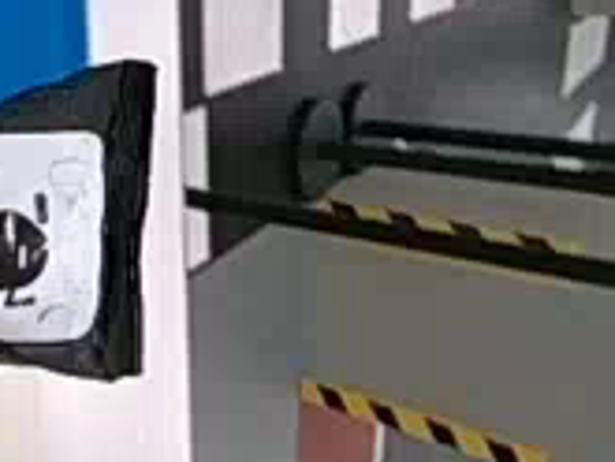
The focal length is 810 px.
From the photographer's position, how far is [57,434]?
18.99 inches

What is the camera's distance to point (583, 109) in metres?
7.552

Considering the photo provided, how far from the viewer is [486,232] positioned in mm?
2447

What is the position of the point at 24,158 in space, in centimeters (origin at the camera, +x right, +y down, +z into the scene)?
(-5.9, -1.5, 16.2)

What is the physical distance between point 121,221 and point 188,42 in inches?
69.07

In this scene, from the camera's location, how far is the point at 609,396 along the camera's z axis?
2.384 meters

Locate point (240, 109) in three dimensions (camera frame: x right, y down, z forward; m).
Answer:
(-0.186, -0.323, 2.155)

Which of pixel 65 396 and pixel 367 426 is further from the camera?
pixel 367 426

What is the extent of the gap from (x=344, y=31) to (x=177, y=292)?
2.224 m

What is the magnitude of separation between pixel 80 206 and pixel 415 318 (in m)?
2.431

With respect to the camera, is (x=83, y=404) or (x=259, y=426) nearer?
(x=83, y=404)

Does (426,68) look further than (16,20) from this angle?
Yes

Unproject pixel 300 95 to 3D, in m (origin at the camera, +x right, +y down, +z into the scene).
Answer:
(-0.033, -0.410, 2.466)

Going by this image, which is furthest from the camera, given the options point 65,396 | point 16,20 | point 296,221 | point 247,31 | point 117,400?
point 247,31

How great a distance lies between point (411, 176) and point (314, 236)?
17.06 inches

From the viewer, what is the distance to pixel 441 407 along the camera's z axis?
2609mm

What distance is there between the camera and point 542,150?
8.373 ft

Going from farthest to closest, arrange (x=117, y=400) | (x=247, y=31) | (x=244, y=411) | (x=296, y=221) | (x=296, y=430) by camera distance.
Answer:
(x=296, y=430), (x=244, y=411), (x=247, y=31), (x=296, y=221), (x=117, y=400)

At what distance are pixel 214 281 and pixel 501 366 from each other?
898 mm

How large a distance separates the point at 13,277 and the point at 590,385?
2.418m

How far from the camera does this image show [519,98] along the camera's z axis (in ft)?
17.159

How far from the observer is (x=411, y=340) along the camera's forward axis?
8.505 ft

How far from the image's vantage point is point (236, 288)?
231.3cm
